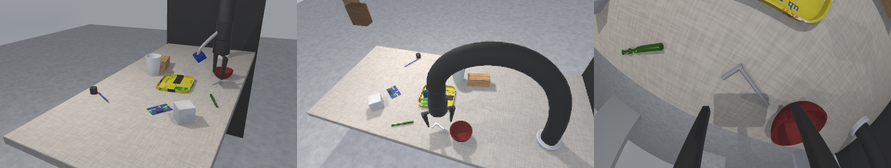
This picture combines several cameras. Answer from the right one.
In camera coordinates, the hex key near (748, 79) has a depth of 142 millimeters.
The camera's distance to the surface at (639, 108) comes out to 1194 millimeters.
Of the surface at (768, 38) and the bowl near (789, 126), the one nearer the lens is the surface at (768, 38).
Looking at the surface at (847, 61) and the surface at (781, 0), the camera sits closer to the surface at (781, 0).
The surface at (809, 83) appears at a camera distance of 152 millimeters.
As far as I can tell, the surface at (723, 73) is 144 millimeters from the camera.
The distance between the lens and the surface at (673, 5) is 95 millimeters.
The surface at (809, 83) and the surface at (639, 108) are 1965 millimeters apart.
